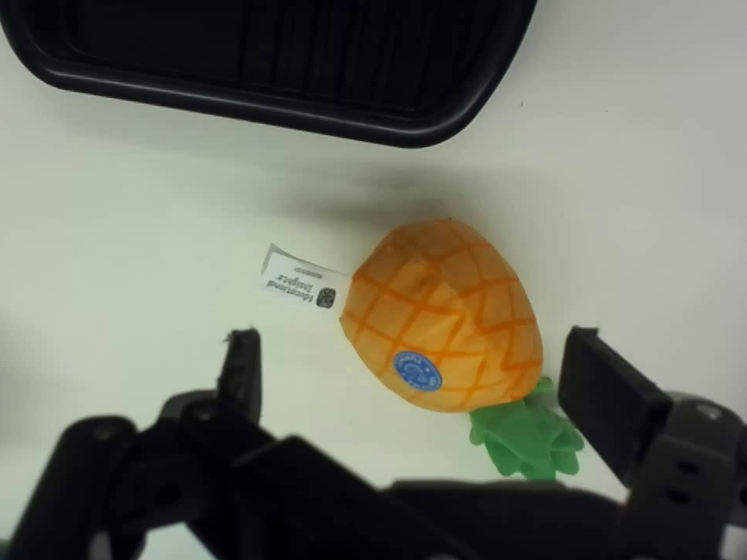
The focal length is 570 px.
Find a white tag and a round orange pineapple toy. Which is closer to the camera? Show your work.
White tag: pixel (301, 281), depth ≈ 32.6 cm
Round orange pineapple toy: pixel (440, 327), depth ≈ 22.1 cm
Compare the depths: 22.1 < 32.6
Answer: round orange pineapple toy
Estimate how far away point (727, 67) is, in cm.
26.6
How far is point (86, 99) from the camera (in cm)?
31.3
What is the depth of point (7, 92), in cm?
32.0
